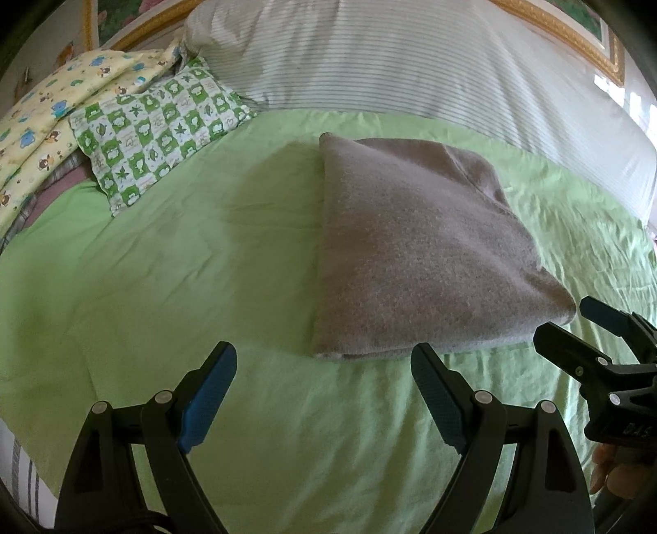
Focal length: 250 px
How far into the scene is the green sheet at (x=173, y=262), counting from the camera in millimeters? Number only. 233
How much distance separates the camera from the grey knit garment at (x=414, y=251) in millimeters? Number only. 178
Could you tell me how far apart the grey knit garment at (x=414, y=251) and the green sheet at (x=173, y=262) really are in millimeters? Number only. 232
